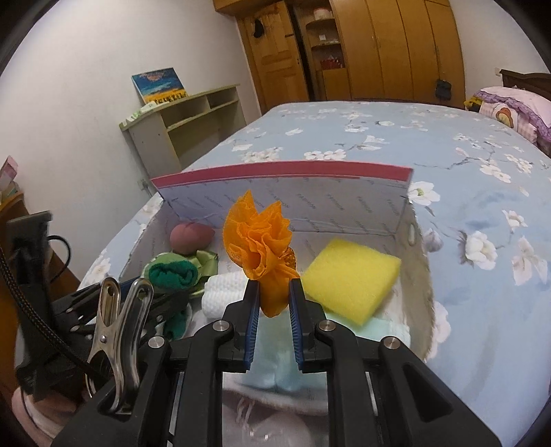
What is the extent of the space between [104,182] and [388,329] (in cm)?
155.8

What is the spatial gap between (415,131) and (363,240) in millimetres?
526

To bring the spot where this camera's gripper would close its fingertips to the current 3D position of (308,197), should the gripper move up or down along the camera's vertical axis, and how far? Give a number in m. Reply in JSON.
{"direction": "up", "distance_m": 0.067}

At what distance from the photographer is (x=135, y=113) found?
1054mm

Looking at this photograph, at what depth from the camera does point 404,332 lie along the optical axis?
118 millimetres

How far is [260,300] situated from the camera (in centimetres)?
11.9

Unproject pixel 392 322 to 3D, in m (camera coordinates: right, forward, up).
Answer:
(0.084, 0.127, -0.067)

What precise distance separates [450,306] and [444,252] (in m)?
0.058

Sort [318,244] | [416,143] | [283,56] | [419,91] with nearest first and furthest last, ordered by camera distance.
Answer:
[318,244]
[416,143]
[419,91]
[283,56]

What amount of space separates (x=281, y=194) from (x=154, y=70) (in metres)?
1.929

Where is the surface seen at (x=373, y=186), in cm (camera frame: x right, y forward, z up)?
(8.0, 15.8, 3.6)

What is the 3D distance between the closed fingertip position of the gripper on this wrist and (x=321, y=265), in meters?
0.055

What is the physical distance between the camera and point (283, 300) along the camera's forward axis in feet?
0.389

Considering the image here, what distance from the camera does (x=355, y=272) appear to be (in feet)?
0.488

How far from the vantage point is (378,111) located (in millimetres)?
712

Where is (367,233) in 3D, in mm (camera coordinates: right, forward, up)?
(96, 208, -2)

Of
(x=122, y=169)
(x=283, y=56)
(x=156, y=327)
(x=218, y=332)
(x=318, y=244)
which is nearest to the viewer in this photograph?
(x=218, y=332)

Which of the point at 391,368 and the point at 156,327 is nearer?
the point at 391,368

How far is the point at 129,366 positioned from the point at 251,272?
79 mm

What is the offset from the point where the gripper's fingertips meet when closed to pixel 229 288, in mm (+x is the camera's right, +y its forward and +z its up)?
(-43, 53, -15)

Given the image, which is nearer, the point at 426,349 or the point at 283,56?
the point at 426,349

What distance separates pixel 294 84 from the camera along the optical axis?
2.517 meters

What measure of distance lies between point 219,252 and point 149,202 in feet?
1.040

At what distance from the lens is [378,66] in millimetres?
1726

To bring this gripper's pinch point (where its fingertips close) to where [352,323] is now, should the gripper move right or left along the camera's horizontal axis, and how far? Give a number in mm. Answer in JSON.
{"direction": "right", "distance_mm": 53}

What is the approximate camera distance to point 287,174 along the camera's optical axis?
0.578 feet

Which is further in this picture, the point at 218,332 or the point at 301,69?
the point at 301,69
